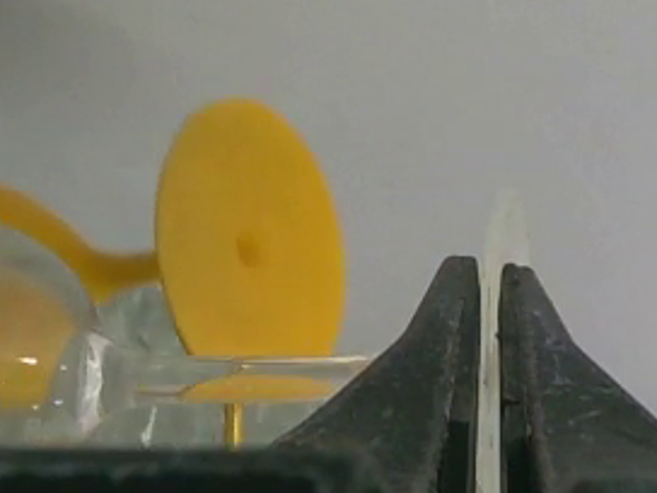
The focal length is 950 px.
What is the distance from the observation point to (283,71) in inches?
16.58

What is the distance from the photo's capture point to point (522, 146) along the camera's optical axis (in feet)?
1.49

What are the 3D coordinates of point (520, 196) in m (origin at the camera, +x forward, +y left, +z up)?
(0.499, -0.103, 0.026)

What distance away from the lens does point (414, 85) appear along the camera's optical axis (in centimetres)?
42.0

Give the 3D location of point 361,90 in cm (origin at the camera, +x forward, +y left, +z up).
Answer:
(42.7, -1.5, 7.0)

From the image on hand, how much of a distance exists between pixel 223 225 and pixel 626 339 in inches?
20.16

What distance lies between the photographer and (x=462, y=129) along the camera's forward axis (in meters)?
0.45

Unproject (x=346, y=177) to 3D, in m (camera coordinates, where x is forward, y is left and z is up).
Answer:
(0.504, -0.011, 0.037)

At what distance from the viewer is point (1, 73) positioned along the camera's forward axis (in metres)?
0.45

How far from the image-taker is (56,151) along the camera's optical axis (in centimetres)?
50.8

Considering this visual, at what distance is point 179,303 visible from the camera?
0.21m

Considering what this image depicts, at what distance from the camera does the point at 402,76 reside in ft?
1.35

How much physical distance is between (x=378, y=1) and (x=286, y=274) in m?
0.16

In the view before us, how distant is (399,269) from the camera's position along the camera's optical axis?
23.83 inches
